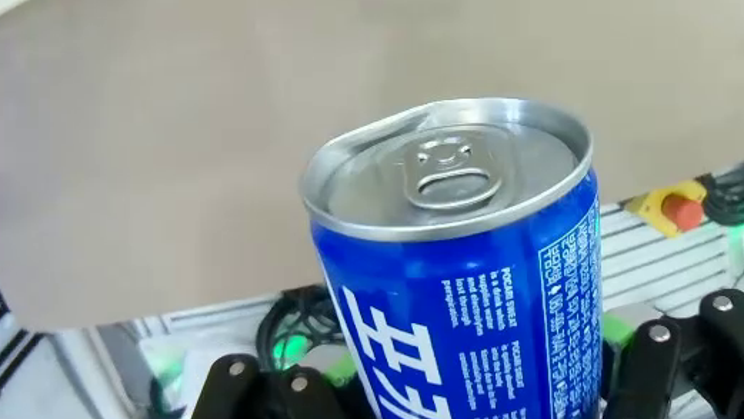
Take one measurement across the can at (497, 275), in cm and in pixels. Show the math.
Real span ≈ 5.2 cm
Endpoints: (332, 294), (600, 264)
Span in pixels = √((600 − 332)² + (294 − 264)²) = 270 px
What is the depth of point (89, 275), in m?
0.427
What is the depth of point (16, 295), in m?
0.417
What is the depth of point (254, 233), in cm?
44.3
